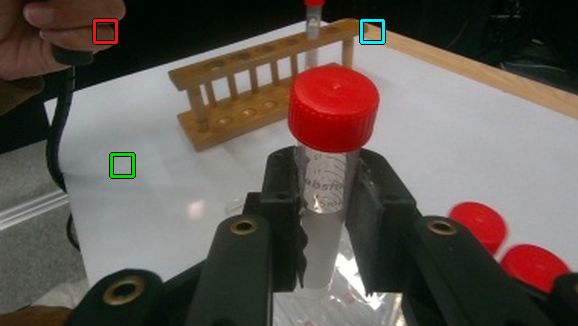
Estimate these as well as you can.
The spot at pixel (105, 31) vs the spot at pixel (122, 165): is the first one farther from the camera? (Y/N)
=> N
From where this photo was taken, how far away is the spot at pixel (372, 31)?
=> 657 millimeters
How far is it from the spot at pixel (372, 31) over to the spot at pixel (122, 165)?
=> 529 millimeters
